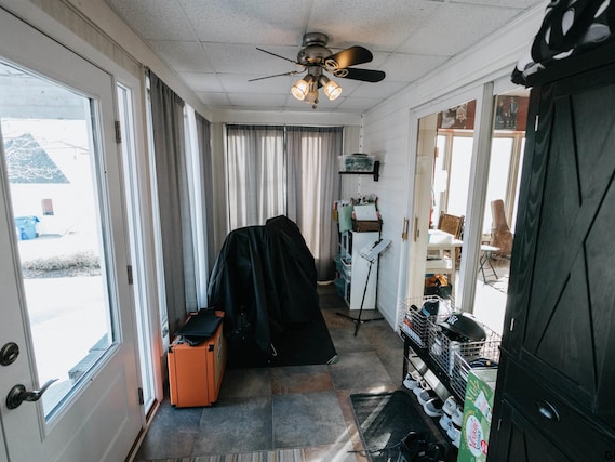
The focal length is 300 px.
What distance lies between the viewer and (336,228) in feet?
15.2

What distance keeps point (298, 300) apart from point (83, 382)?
1.76 meters

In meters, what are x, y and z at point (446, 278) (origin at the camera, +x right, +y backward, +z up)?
(1.53, -3.31, -0.52)

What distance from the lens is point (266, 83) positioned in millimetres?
2935

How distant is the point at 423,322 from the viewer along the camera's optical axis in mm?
2123

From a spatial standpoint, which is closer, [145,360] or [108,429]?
[108,429]

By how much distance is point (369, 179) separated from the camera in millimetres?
4186

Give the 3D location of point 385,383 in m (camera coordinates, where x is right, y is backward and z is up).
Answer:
(0.64, -2.48, -1.25)

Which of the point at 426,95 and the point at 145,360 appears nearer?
the point at 145,360

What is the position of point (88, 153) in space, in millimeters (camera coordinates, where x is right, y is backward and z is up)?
(-1069, -1478, 379)

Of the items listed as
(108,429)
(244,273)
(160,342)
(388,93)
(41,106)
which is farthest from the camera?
(388,93)

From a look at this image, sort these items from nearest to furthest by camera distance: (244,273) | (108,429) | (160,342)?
(108,429), (160,342), (244,273)

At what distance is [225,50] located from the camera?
213cm

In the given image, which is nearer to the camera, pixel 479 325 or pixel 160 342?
pixel 479 325

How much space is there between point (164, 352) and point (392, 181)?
2.78 metres

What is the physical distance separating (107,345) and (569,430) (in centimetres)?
197

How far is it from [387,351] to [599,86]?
2646 mm

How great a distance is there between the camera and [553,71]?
93 cm

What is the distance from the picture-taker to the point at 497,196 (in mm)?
2124

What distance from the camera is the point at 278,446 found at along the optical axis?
6.20 feet

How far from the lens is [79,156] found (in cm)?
142

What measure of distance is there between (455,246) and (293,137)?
2.58 metres

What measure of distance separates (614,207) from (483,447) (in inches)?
49.5
